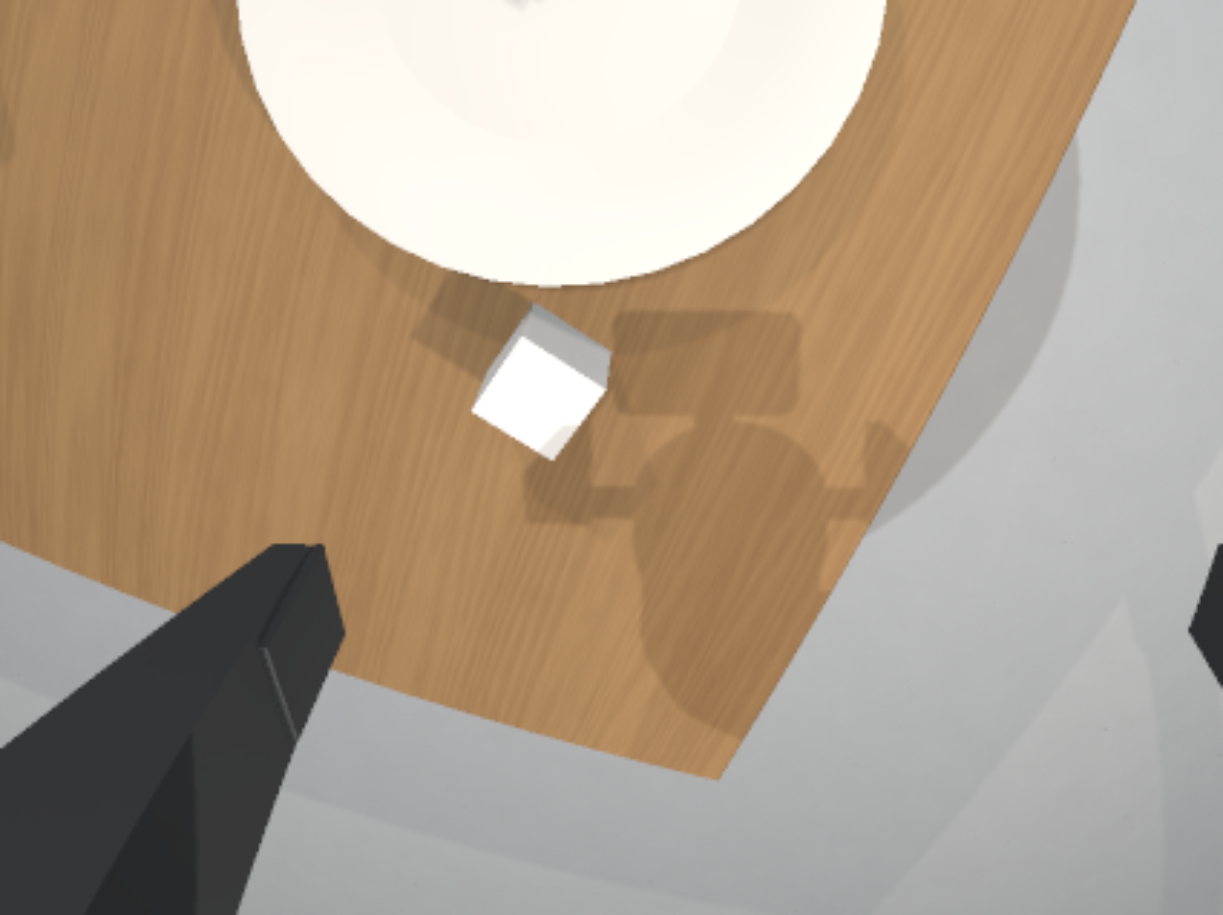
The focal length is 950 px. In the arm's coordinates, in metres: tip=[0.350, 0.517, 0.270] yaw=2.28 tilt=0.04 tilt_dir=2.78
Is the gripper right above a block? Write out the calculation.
Block: pixel (545, 384)
Spot straight below the gripper: (702, 154)
Error right in the image: about -0.058 m
Error up in the image: about -0.078 m
Image right, in the arm's axes = (cos(yaw), sin(yaw)) = (cos(2.28), sin(2.28)) = (-0.651, 0.759)
Image up, in the arm's axes = (-sin(yaw), cos(yaw)) = (-0.759, -0.651)
Move = error right * image right + error up * image up = -0.058 * (-0.651, 0.759) + (-0.078) * (-0.759, -0.651) = (0.097, 0.007) m
New position = tip + move = (0.350, 0.517) + (0.097, 0.007) = (0.447, 0.524) m
Distance to move = sqrt(0.097^2 + 0.007^2) = 0.097 m
Lined up (within 0.02 m)? 0.097 >= 0.02, so no
